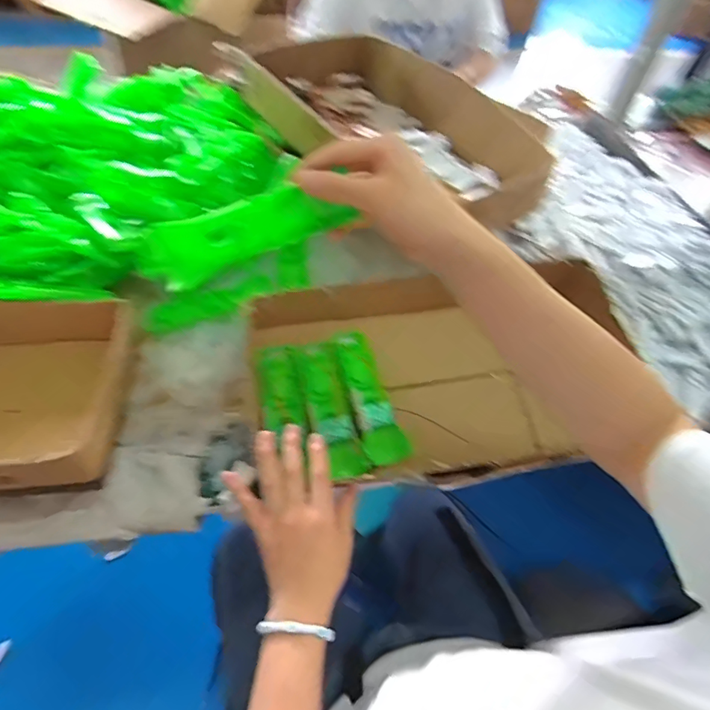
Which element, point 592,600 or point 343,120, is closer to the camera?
point 343,120

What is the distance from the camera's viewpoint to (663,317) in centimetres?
64.0

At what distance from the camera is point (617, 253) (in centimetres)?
64.9

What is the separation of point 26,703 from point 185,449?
1001 mm

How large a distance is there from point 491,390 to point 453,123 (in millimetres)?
385

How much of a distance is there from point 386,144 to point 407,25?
1.066 m

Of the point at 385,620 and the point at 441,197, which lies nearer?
the point at 441,197

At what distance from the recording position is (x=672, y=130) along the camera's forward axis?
1143mm

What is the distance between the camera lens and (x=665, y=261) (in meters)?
0.651

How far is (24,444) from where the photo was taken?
50.9cm

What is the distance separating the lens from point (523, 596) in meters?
1.191

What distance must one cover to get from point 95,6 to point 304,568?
1.551m

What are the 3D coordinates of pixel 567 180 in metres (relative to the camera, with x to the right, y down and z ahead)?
(0.381, -0.313, 0.858)

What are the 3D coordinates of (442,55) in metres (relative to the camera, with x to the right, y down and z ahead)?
(0.226, -0.773, 1.233)

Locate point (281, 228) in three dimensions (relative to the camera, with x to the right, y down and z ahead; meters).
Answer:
(-0.058, -0.100, 0.380)

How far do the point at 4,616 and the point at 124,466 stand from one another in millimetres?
962

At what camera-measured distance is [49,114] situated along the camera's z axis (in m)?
0.747

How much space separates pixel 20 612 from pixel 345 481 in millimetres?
1144

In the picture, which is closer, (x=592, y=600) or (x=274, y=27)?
(x=592, y=600)

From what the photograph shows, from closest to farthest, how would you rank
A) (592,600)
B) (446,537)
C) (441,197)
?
1. (441,197)
2. (446,537)
3. (592,600)

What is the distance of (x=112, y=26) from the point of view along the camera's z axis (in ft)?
4.189

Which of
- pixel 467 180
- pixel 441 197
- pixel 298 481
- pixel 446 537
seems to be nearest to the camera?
pixel 441 197

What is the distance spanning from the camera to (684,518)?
30.2 centimetres
